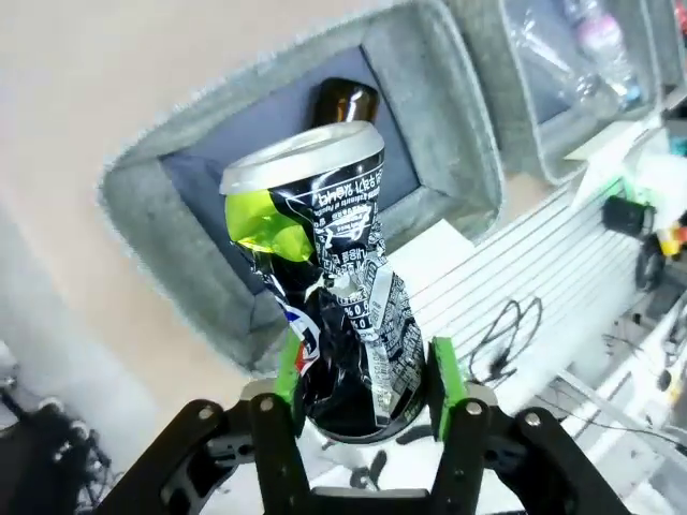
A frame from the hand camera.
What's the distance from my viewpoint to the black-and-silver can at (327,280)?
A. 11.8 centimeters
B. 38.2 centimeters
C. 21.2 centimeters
A. 11.8 centimeters
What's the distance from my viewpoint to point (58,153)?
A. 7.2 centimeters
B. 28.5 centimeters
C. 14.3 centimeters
B. 28.5 centimeters
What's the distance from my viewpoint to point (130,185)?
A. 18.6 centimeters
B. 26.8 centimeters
B. 26.8 centimeters
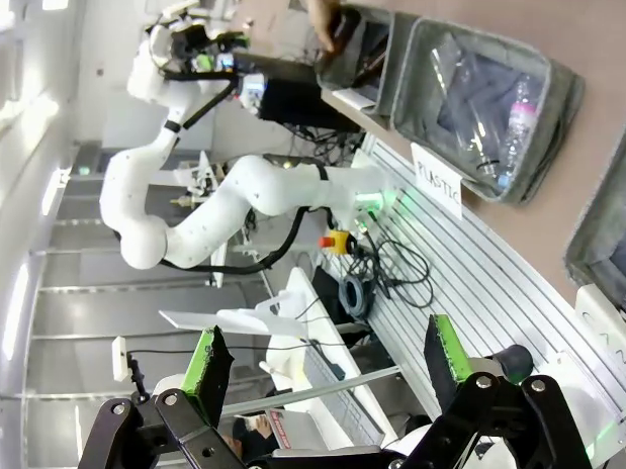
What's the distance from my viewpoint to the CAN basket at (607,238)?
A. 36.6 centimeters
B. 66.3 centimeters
A. 36.6 centimeters
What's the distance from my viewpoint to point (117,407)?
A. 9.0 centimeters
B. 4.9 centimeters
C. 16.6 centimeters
A. 9.0 centimeters
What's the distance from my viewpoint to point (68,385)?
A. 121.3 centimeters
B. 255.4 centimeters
B. 255.4 centimeters
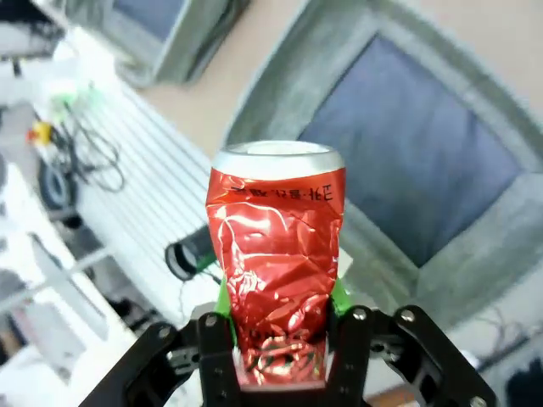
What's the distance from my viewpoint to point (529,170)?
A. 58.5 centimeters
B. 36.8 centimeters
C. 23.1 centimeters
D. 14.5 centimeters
C. 23.1 centimeters
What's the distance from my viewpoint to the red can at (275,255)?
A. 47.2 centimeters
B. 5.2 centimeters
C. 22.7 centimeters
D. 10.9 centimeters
D. 10.9 centimeters
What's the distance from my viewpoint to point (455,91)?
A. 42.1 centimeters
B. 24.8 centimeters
B. 24.8 centimeters
